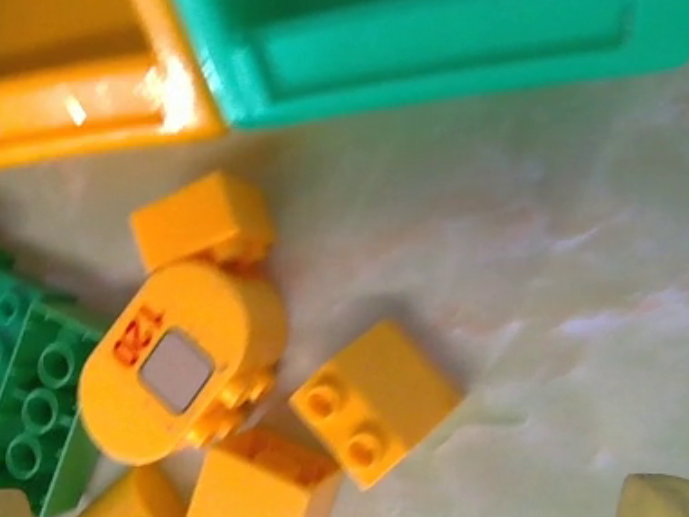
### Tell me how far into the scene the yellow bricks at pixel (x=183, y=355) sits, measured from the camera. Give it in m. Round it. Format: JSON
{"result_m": 0.20}

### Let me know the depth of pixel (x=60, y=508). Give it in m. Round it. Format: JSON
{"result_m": 0.23}

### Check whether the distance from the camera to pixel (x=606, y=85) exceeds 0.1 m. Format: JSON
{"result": true}

